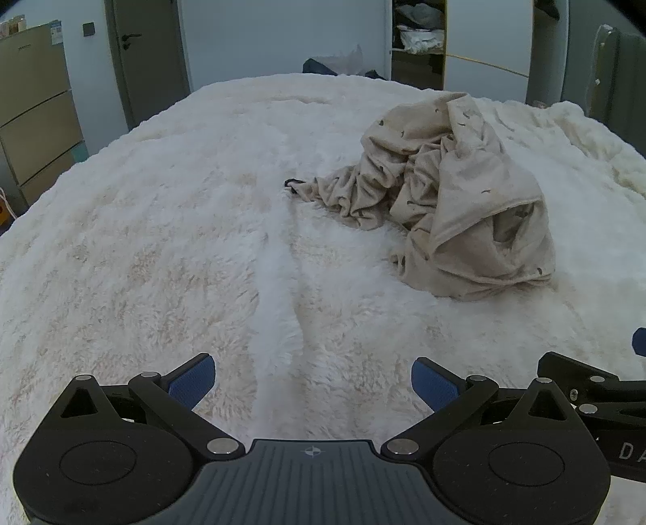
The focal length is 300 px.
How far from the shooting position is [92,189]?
0.432 m

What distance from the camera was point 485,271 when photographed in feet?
0.749

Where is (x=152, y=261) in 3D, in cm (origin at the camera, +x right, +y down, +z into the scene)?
(-17.1, -2.9, 28.7)

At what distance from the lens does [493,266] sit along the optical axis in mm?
223

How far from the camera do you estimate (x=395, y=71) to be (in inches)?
55.61

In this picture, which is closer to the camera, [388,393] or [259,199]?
[388,393]

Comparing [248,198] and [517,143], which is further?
[517,143]

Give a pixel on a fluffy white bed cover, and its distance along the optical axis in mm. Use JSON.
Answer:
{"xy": [170, 250], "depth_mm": 297}

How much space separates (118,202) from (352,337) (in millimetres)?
403

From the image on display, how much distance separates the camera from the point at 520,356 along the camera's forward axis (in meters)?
0.204

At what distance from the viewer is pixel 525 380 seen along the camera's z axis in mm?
189

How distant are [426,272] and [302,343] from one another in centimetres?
12.0

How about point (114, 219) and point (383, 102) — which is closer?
point (114, 219)

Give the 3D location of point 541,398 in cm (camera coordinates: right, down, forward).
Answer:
(6.9, 3.3, 7.0)

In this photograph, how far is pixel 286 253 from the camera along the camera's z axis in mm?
284

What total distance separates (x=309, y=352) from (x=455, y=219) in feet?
0.488

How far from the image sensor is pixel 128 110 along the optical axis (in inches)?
65.95
